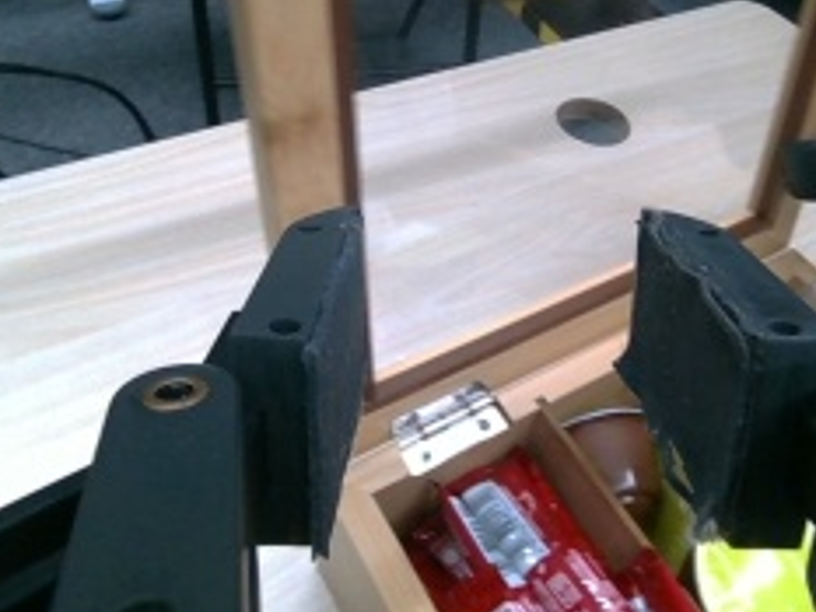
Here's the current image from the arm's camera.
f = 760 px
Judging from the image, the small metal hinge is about 0.037 m long.
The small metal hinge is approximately 0.018 m in width.
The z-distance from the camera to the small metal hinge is 0.255 m.
